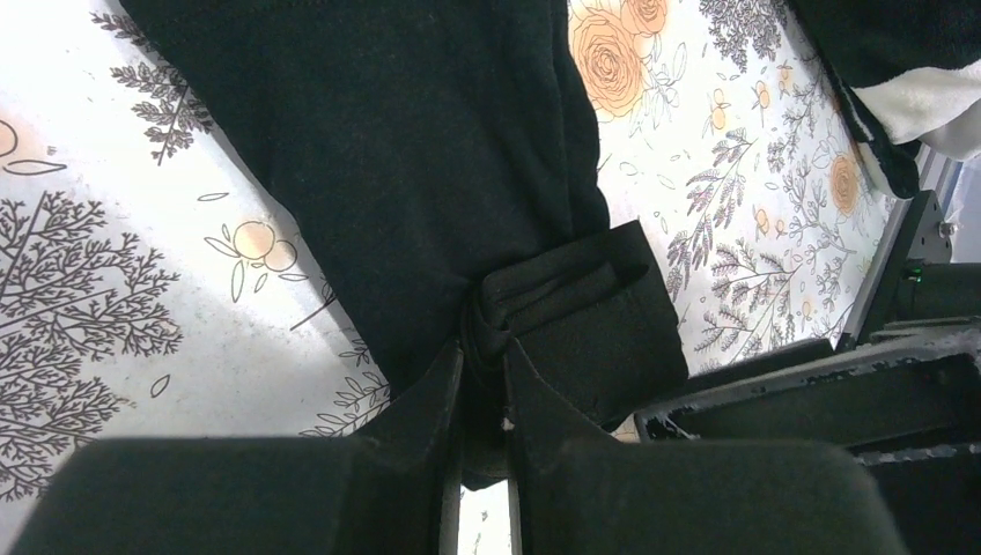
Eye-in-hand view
- Need the left-right offset of the cloth near (x=904, y=64) wrt the fingertips. I need it in cm.
- 22.8 centimetres right
- What's the forward offset of the cloth near (x=904, y=64) from the fingertips along the tool axis? I need it in cm.
- Approximately 18.5 centimetres
- From fingertips to the flowery table cover near (x=178, y=334), what's the distance? I need it in cm.
- Approximately 8.0 centimetres
